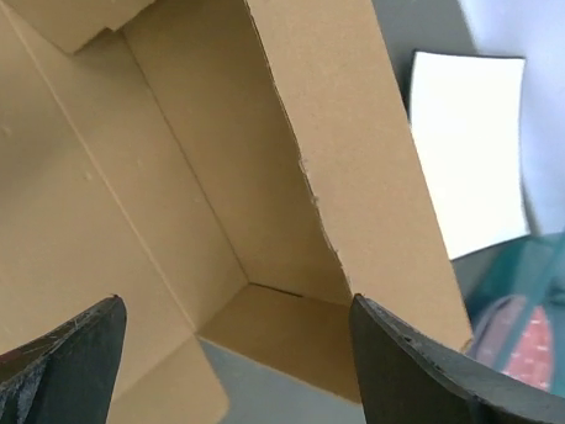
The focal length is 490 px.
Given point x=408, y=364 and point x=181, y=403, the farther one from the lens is point x=181, y=403.
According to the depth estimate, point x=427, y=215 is 214 millimeters from the camera.
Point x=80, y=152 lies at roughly 291 millimeters from the camera.
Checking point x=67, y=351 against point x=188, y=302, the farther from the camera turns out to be point x=188, y=302.
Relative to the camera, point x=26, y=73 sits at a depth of 270 millimeters.
